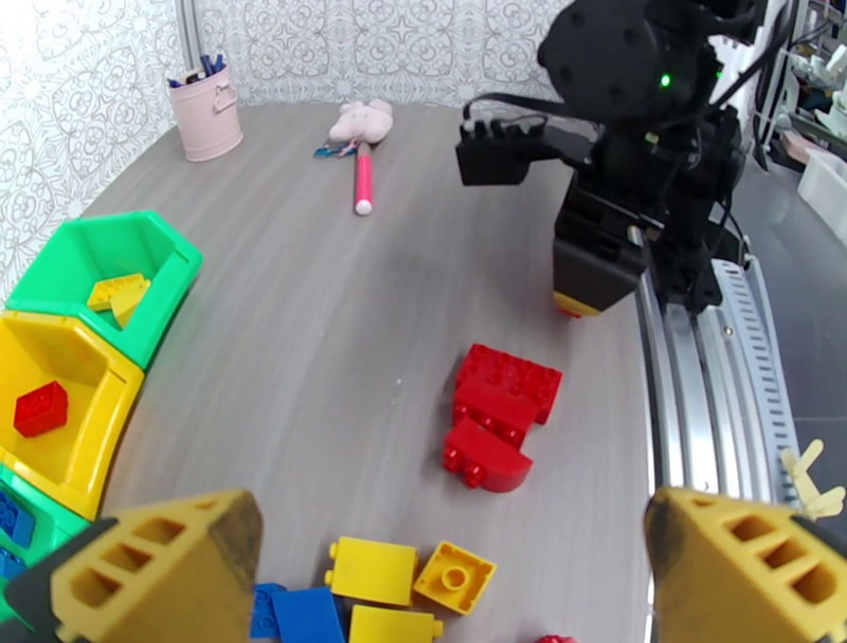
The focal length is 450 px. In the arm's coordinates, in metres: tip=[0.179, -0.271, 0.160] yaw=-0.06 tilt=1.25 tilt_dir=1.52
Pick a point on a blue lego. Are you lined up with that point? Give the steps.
Blue lego: pixel (263, 621)
Spot straight below the gripper: (446, 591)
Error right in the picture: about -0.094 m
Error up in the picture: about -0.028 m
Picture right, in the arm's axes = (cos(yaw), sin(yaw)) = (cos(-0.06), sin(-0.06)) = (0.998, -0.060)
Picture up, in the arm's axes = (-sin(yaw), cos(yaw)) = (0.060, 0.998)
Move = error right * picture right + error up * picture up = -0.094 * (0.998, -0.060) + (-0.028) * (0.060, 0.998) = (-0.095, -0.022) m
Target = tip + move = (0.179, -0.271) + (-0.095, -0.022) = (0.084, -0.293) m
Length of the move = sqrt((-0.095)^2 + (-0.022)^2) = 0.098 m
Lined up (within 0.02 m)? 0.098 >= 0.02, so no
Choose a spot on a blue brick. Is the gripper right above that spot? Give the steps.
Blue brick: pixel (307, 612)
Spot straight below the gripper: (446, 591)
Error right in the picture: about -0.067 m
Error up in the picture: about -0.018 m
Picture right, in the arm's axes = (cos(yaw), sin(yaw)) = (cos(-0.06), sin(-0.06)) = (0.998, -0.060)
Picture up, in the arm's axes = (-sin(yaw), cos(yaw)) = (0.060, 0.998)
Move = error right * picture right + error up * picture up = -0.067 * (0.998, -0.060) + (-0.018) * (0.060, 0.998) = (-0.068, -0.014) m
Target = tip + move = (0.179, -0.271) + (-0.068, -0.014) = (0.111, -0.285) m
Length of the move = sqrt((-0.068)^2 + (-0.014)^2) = 0.069 m
Lined up (within 0.02 m)? 0.069 >= 0.02, so no
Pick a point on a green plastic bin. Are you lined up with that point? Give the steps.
Green plastic bin: pixel (89, 251)
Spot straight below the gripper: (446, 591)
Error right in the picture: about -0.355 m
Error up in the picture: about 0.240 m
Picture right, in the arm's axes = (cos(yaw), sin(yaw)) = (cos(-0.06), sin(-0.06)) = (0.998, -0.060)
Picture up, in the arm's axes = (-sin(yaw), cos(yaw)) = (0.060, 0.998)
Move = error right * picture right + error up * picture up = -0.355 * (0.998, -0.060) + 0.240 * (0.060, 0.998) = (-0.340, 0.261) m
Target = tip + move = (0.179, -0.271) + (-0.340, 0.261) = (-0.161, -0.010) m
Length of the move = sqrt((-0.340)^2 + 0.261^2) = 0.429 m
Lined up (within 0.02 m)? 0.429 >= 0.02, so no
